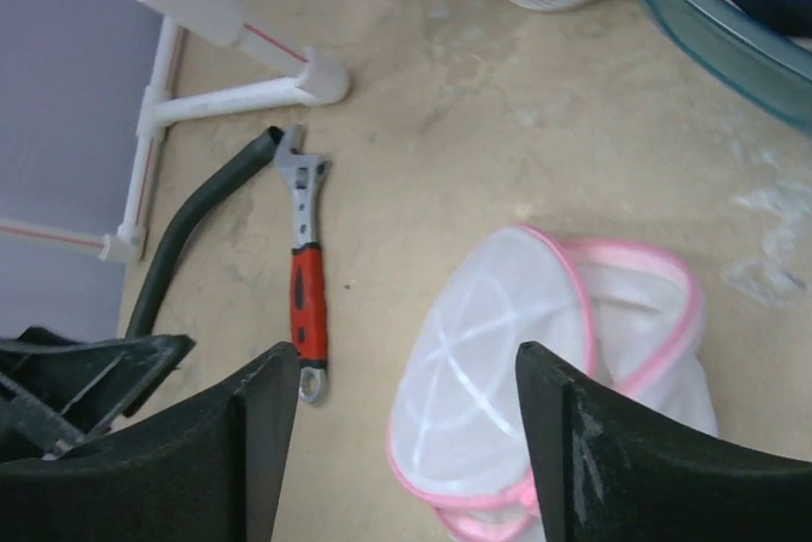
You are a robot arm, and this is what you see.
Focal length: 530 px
- If you had to point to where the black hose located at (251,159) isn't, would you point left or right of centre?
- right
- If the red handle located at (308,314) were moved to the opposite side of the gripper, would it then be to the right of the gripper from the camera's view?
- yes
- If the camera pans left, will the black hose located at (251,159) drift toward the middle of the frame?
- yes
- Suppose the picture were reflected as in a mirror. Where would the red handle located at (308,314) sit relative to the gripper, left or right?
- right
